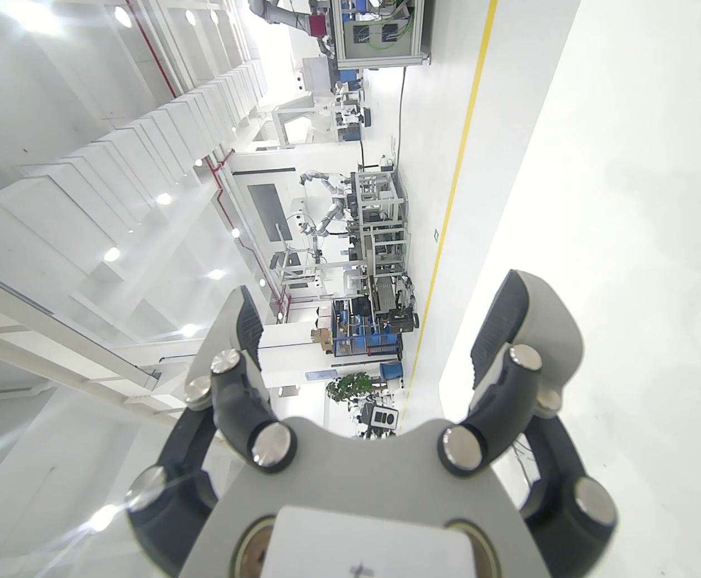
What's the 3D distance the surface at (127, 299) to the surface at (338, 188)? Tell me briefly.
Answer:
My estimate is 3.67 m.
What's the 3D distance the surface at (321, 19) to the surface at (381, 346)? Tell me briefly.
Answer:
My estimate is 5.44 m.
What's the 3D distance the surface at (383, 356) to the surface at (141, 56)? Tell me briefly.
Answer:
My estimate is 7.19 m.
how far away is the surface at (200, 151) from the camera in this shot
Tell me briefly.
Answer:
Somewhere near 4.32 m.
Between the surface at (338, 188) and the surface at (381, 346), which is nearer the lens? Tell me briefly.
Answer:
The surface at (338, 188) is closer to the camera.
